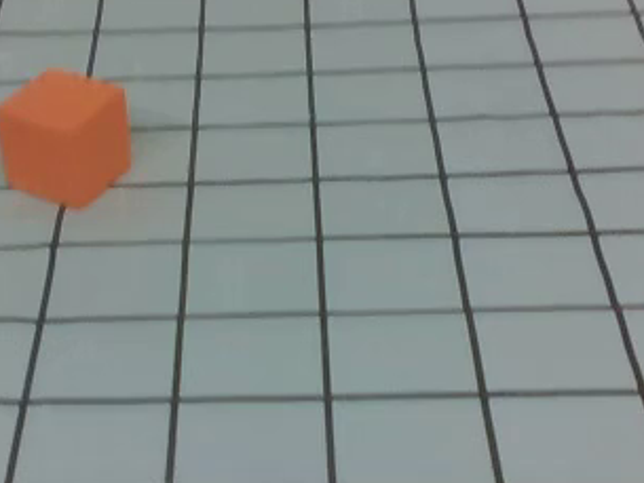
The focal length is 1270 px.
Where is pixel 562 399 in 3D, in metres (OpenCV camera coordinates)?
(0.077, 0.051, 0.418)

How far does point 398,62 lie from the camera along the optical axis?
588mm

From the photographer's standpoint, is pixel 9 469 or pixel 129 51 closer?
pixel 9 469

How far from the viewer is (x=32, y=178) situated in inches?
19.50

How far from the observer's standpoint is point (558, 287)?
0.46 m

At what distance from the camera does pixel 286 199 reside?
503 millimetres

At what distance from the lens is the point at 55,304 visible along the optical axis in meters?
0.45

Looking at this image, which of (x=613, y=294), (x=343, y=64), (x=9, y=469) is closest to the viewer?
(x=9, y=469)

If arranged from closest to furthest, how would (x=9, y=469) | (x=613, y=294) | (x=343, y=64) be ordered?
(x=9, y=469), (x=613, y=294), (x=343, y=64)

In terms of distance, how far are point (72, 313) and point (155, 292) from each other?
0.03 meters

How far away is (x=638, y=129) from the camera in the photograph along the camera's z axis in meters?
0.55

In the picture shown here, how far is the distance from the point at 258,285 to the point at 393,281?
0.05 m

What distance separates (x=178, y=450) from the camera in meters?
0.39

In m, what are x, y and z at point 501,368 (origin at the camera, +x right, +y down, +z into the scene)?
(0.059, 0.042, 0.429)

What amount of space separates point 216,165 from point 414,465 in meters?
0.18

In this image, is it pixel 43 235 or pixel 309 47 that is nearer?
pixel 43 235

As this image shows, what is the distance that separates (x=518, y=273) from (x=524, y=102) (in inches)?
4.60

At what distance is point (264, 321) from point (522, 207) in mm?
119

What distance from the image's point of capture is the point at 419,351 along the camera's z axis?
435 millimetres

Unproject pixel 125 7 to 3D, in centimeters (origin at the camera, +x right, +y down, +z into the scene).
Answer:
(-9.6, -11.5, 62.7)

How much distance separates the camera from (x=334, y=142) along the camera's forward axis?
21.07 inches

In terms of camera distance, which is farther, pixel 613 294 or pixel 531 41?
pixel 531 41
